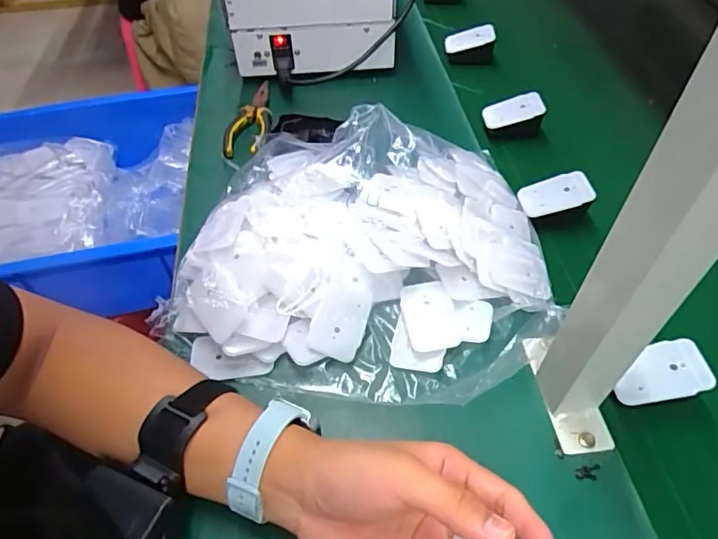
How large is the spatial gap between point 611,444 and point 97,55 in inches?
101.25

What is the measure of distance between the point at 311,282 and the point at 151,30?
4.224 feet

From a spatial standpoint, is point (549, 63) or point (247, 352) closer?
point (247, 352)

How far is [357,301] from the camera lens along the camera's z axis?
0.443 metres

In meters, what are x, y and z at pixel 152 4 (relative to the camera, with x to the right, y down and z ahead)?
(-0.539, -0.691, 1.342)

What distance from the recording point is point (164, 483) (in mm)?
325

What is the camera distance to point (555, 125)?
2.515 feet

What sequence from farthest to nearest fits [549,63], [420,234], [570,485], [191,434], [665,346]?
[549,63] > [420,234] > [665,346] > [570,485] > [191,434]

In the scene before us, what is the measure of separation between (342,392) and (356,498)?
144 millimetres

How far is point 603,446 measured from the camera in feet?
1.258

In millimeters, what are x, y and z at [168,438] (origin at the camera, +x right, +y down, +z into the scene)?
(-121, 108, 328)

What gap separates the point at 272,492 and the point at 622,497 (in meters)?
0.246

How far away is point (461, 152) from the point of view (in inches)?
21.73

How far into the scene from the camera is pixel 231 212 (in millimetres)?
483

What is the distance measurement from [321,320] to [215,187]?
24.5cm

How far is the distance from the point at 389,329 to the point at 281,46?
43.2 cm

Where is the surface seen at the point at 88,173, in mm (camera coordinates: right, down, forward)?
(-460, -163, 875)

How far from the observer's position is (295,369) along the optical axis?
431 millimetres

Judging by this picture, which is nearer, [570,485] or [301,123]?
[570,485]

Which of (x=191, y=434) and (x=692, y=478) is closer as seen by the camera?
(x=191, y=434)

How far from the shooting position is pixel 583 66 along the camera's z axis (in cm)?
78.6

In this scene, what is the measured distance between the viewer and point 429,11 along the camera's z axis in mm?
888

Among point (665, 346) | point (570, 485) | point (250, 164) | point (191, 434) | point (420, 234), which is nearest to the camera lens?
point (191, 434)
